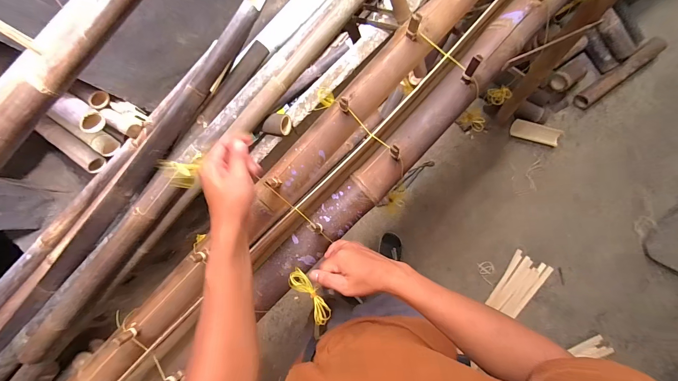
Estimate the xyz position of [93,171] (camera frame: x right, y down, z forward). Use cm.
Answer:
(-99.9, -7.7, 119.7)

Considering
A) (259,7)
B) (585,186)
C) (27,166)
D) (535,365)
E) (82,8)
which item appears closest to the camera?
(535,365)

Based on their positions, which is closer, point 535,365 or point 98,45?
point 535,365

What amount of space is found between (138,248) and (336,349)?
36.29 inches

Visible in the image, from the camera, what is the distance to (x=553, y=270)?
1.365m

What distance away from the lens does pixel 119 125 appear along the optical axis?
3.709ft

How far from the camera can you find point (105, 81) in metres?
1.077

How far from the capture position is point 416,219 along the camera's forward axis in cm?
150.3

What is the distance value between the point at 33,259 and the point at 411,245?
1.636 meters

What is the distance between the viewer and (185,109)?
1.068 metres

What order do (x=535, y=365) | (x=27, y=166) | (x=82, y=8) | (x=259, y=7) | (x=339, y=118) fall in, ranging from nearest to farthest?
(x=535, y=365), (x=339, y=118), (x=82, y=8), (x=259, y=7), (x=27, y=166)

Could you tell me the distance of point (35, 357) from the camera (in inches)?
40.95

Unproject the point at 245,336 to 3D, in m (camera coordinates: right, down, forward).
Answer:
(-0.119, 0.187, 0.376)

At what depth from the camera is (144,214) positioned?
1.000m

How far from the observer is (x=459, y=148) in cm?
145.1

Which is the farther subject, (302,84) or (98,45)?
(302,84)

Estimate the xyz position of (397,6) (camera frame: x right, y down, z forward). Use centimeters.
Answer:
(19.6, -61.4, 98.1)

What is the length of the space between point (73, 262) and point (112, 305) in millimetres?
337

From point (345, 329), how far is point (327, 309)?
0.150 meters

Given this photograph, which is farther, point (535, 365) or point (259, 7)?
point (259, 7)

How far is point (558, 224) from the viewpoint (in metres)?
1.382

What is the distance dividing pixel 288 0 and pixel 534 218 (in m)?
1.549

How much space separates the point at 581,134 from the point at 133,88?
1.988m
